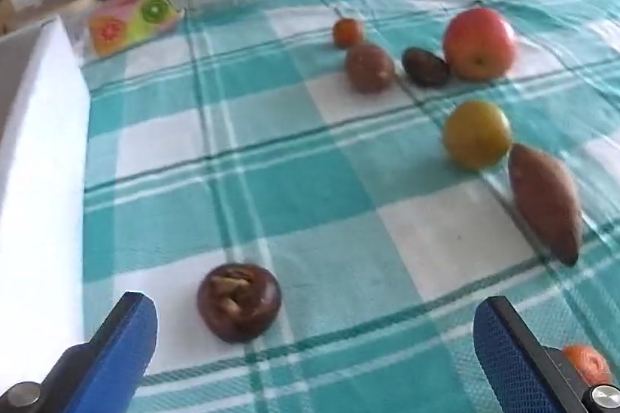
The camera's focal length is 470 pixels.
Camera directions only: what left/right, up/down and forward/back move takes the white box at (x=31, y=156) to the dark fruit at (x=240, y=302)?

Right 5.4 inches, down 3.1 inches and back 0.7 inches

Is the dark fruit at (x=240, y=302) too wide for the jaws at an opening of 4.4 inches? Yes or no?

No

